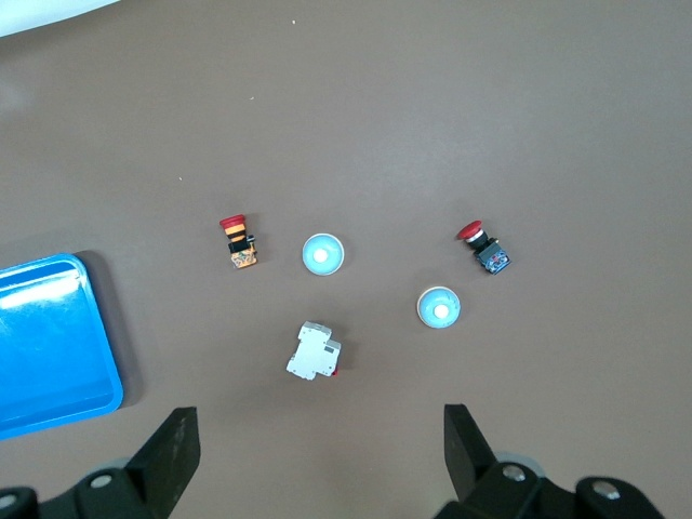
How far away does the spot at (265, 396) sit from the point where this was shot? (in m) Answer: ~0.674 m
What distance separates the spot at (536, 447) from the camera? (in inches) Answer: ~25.8 in
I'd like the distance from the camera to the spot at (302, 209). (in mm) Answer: ~645 mm
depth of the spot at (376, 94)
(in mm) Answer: ~622 mm
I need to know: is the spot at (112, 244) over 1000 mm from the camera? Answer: no
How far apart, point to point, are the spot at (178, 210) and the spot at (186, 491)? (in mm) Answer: ~470 mm
